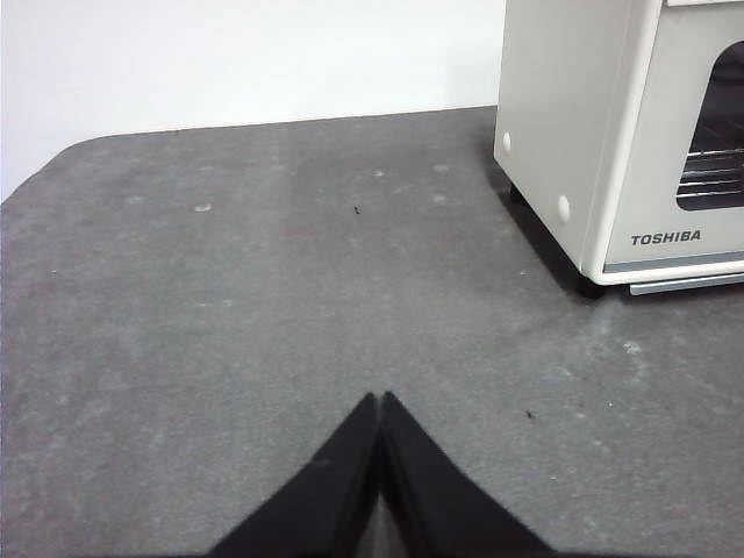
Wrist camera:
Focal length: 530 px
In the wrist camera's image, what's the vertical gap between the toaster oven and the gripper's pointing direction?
Up by 2.3 inches
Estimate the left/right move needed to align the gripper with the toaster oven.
Right by 4.6 inches
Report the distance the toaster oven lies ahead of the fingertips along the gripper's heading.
Around 6.7 inches
